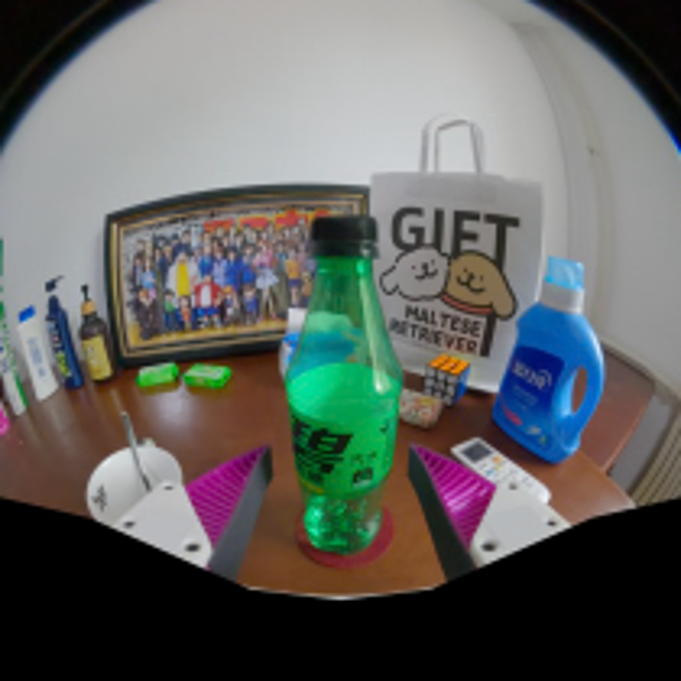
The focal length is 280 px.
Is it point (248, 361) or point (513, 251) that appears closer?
point (513, 251)

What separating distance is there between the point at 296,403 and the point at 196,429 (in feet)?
0.956

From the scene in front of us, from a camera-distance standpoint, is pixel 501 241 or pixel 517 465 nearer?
pixel 517 465

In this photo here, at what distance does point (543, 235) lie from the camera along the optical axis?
0.297 m

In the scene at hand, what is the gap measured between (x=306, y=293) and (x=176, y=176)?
1.385ft

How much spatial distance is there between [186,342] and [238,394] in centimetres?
20.4

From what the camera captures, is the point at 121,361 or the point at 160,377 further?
the point at 121,361

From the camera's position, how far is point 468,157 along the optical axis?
2.158 ft

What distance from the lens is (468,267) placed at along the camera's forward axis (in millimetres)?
392

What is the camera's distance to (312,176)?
1.904 feet

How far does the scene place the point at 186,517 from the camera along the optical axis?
7.3 cm

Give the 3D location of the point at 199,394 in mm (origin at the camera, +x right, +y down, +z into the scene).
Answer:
(-239, 90, 434)

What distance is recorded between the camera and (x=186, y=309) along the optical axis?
0.527 meters

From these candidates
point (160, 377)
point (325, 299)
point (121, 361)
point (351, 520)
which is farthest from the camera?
point (121, 361)

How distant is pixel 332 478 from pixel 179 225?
1.906 ft

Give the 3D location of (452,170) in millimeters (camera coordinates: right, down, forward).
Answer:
(321, -491, 662)

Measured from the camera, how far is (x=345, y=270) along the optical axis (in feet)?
0.395

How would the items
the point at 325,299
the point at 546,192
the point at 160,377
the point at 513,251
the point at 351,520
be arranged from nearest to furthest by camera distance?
the point at 325,299
the point at 351,520
the point at 513,251
the point at 160,377
the point at 546,192

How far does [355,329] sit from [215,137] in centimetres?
64.6

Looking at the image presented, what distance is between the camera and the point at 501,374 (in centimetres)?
39.9

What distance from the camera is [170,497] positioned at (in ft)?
0.267

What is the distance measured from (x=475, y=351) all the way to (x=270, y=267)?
425 millimetres

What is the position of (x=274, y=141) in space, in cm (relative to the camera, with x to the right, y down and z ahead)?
(-15.3, -46.0, 52.0)
